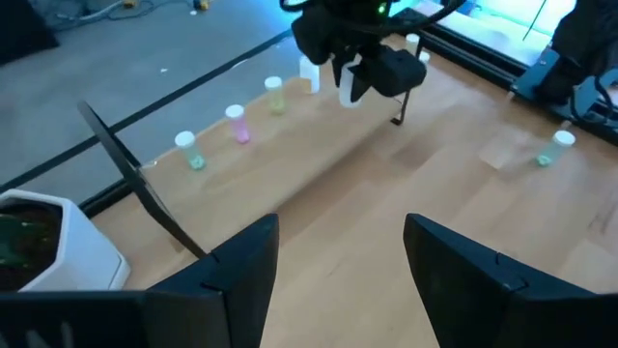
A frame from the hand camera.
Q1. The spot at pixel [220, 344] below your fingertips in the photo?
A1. yes

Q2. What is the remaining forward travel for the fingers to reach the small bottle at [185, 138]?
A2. 33.1 centimetres

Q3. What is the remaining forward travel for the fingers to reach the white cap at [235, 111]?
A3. 36.9 centimetres

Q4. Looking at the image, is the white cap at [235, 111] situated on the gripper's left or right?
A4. left

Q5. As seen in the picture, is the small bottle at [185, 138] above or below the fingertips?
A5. above

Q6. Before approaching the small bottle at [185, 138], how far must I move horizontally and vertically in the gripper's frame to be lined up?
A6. 18.8 centimetres left and 4.3 centimetres down

